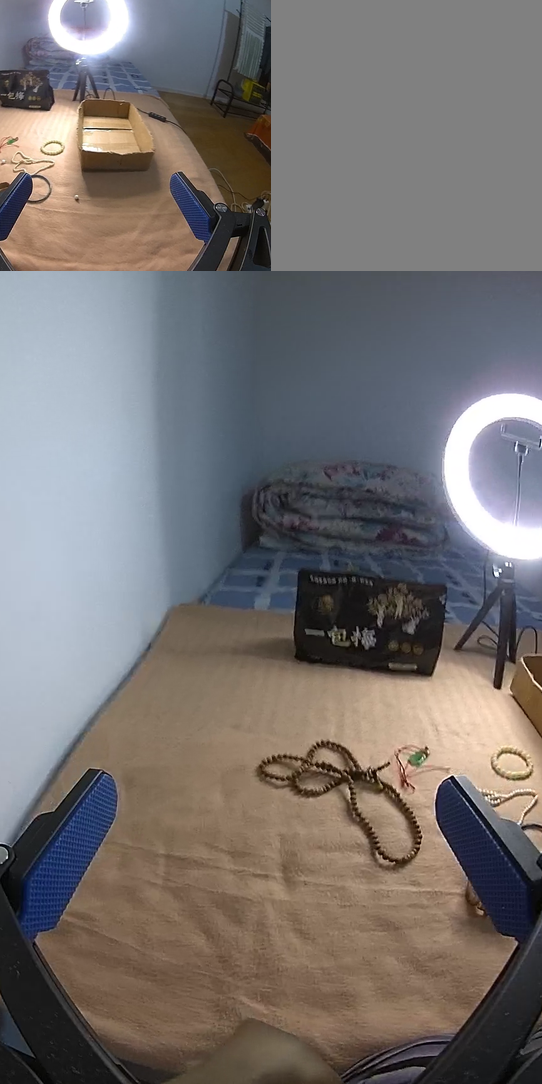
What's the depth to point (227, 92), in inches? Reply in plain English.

That's 70.1 inches.

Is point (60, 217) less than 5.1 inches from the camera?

No

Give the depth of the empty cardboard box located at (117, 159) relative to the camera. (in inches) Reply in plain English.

The camera is 13.3 inches from the empty cardboard box located at (117, 159).

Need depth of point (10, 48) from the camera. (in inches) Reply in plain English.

Maybe 30.6 inches.

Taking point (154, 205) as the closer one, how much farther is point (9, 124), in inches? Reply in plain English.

About 3.7 inches further away.

